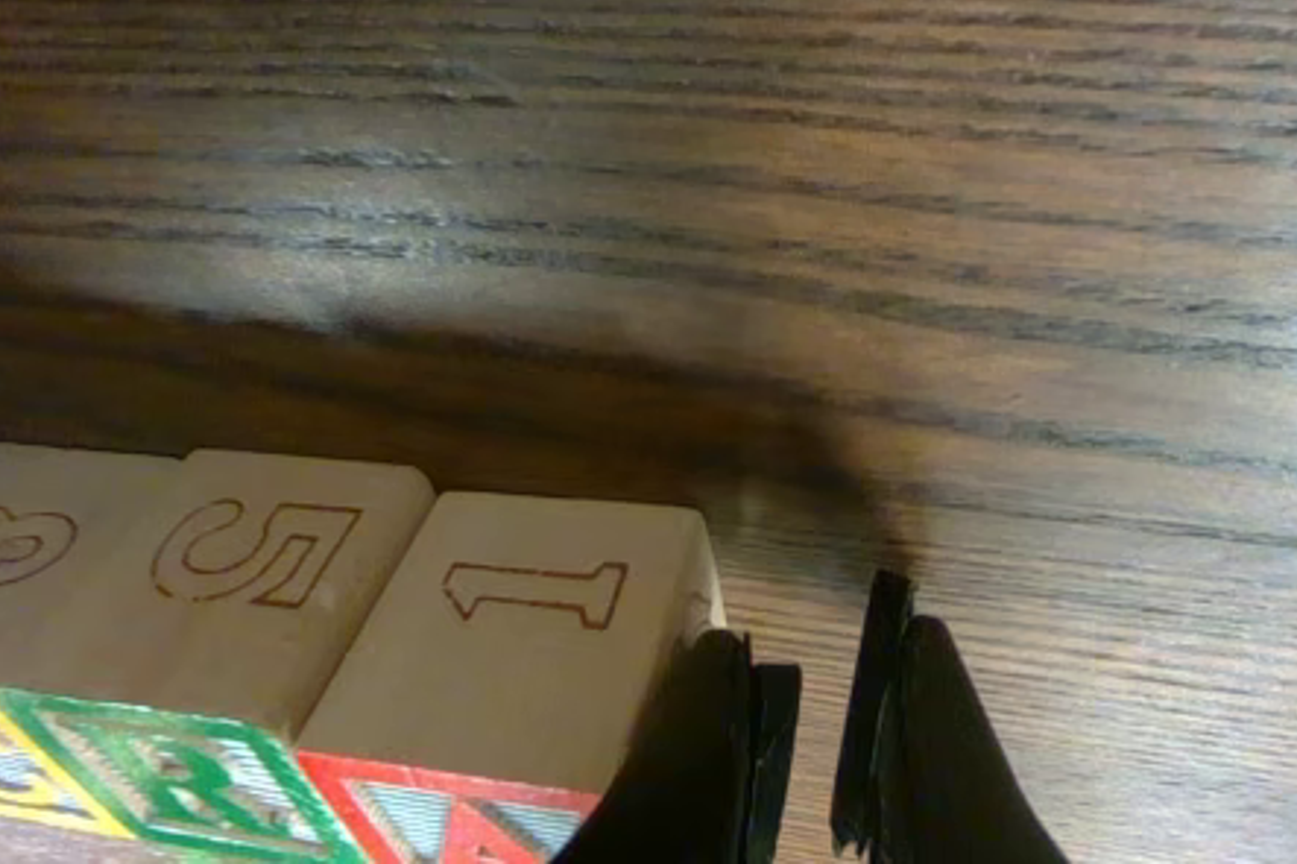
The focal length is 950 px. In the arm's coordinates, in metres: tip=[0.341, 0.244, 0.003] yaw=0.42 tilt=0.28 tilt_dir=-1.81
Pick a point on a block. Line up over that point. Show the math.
Block: pixel (548, 598)
Spot straight below the gripper: (776, 589)
Offset right in the image ~ -0.020 m
Offset up in the image ~ 0.011 m
Image right, in the arm's axes = (cos(yaw), sin(yaw)) = (cos(0.42), sin(0.42)) = (0.913, 0.408)
Image up, in the arm's axes = (-sin(yaw), cos(yaw)) = (-0.408, 0.913)
Move = offset right * image right + offset up * image up = -0.020 * (0.913, 0.408) + 0.011 * (-0.408, 0.913) = (-0.023, 0.002) m
Target = tip + move = (0.341, 0.244) + (-0.023, 0.002) = (0.318, 0.246) m
Length of the move = sqrt((-0.023)**2 + 0.002**2) = 0.023 m
Lined up already (within 0.02 m)? 0.023 >= 0.02, so no
